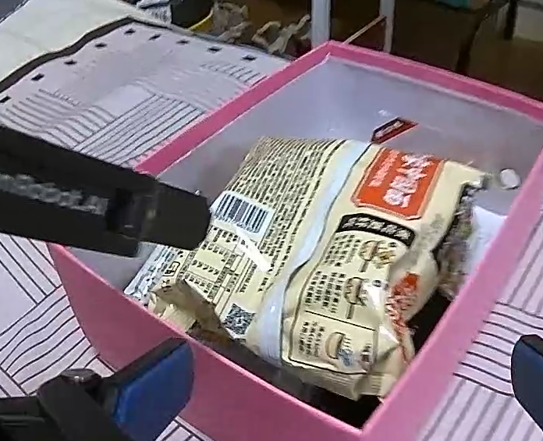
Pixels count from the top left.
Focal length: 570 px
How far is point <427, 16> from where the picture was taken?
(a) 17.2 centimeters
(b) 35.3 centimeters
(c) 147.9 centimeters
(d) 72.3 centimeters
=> c
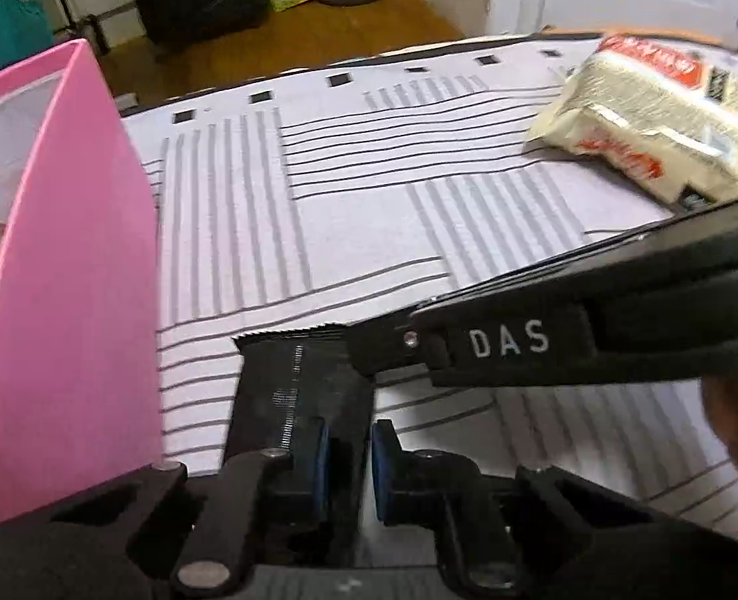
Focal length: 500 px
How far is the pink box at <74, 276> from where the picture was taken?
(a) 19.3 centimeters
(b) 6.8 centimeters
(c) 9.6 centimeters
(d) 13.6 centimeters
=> d
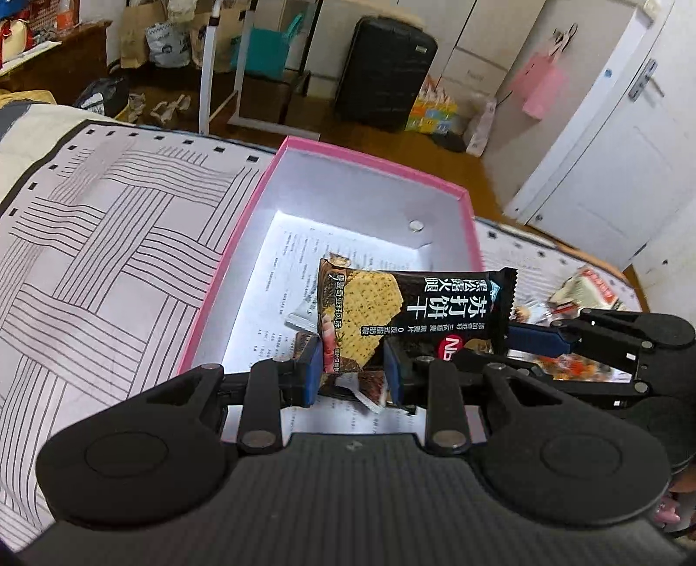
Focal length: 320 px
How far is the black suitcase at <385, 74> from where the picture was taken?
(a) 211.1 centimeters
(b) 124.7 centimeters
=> b
